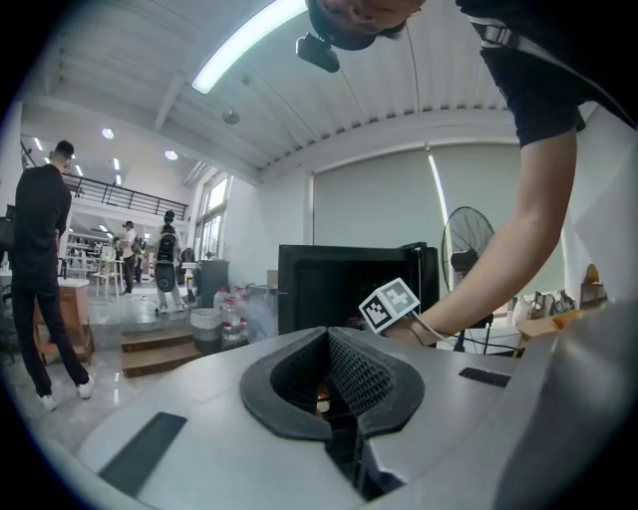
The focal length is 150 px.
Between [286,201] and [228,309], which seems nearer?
[228,309]

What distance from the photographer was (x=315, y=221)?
2208mm

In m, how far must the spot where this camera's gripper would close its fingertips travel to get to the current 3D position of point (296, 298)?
0.234

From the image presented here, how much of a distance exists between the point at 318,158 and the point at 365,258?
2.263 m

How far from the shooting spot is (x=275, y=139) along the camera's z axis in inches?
75.23

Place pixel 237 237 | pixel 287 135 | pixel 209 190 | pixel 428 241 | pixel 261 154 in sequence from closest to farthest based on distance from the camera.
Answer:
1. pixel 428 241
2. pixel 287 135
3. pixel 261 154
4. pixel 237 237
5. pixel 209 190

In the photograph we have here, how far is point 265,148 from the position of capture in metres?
2.074

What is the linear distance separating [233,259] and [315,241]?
5.956 ft

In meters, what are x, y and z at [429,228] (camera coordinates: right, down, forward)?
(1.220, -0.280, 1.515)

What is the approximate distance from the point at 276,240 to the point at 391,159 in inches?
78.74

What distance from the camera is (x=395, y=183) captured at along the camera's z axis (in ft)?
5.578

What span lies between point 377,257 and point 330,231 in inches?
68.60

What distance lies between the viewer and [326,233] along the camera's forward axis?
2113 mm

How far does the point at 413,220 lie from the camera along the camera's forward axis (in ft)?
5.256

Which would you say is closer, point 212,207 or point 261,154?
point 261,154

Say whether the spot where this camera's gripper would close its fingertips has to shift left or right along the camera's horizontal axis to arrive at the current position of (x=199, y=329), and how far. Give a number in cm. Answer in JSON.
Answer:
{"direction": "left", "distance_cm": 128.1}

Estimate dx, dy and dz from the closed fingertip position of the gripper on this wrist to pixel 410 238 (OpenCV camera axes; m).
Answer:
(1.010, -0.222, 1.503)

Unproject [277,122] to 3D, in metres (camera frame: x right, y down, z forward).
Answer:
(-0.598, -1.744, 1.589)

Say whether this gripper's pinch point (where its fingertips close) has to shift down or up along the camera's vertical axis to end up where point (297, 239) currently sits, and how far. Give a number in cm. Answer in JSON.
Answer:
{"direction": "up", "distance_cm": 24.1}

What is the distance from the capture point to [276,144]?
2.025 meters

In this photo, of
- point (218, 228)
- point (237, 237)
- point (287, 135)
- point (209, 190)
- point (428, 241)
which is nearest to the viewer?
point (428, 241)

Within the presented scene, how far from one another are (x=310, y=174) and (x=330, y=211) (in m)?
0.746

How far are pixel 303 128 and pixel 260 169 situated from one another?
123.8 cm

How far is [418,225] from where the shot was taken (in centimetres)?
157.4

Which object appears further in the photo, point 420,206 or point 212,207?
point 212,207

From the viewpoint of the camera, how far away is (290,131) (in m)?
1.796

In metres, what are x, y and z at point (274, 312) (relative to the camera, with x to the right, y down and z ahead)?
(-0.504, 0.625, 1.488)
